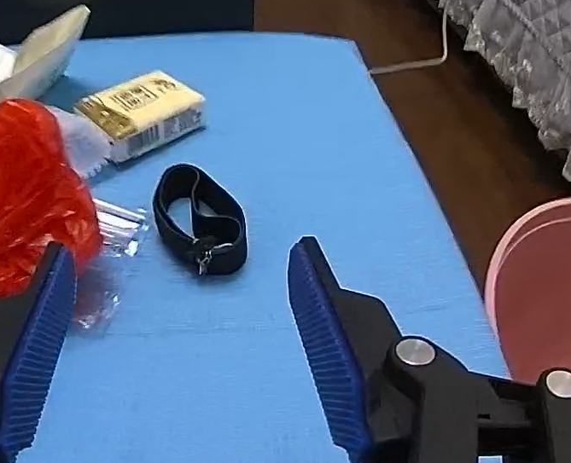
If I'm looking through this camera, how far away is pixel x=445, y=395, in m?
approximately 0.077 metres
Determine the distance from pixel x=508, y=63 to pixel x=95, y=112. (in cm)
approximately 79.4 centimetres
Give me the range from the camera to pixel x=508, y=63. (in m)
approximately 0.860 metres
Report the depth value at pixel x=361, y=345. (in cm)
approximately 9.0 centimetres
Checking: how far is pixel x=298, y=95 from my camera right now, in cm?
approximately 38.8 centimetres
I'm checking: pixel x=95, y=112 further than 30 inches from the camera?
no
